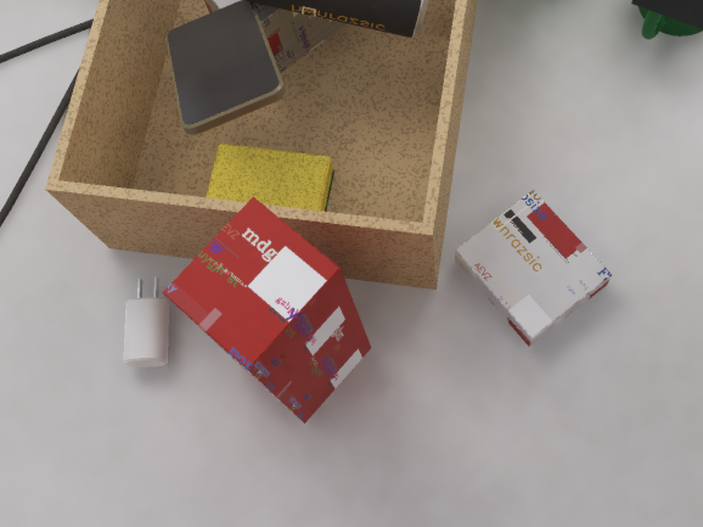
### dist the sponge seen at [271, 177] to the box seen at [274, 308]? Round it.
22 centimetres

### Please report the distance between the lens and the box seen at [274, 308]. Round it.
49 centimetres

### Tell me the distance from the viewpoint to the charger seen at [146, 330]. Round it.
67 centimetres

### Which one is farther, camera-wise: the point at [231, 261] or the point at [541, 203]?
the point at [541, 203]

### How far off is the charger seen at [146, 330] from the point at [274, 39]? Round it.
24 centimetres

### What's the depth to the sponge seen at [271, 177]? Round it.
70 centimetres

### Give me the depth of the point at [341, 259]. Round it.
65 centimetres

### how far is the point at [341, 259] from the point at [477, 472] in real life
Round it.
18 centimetres

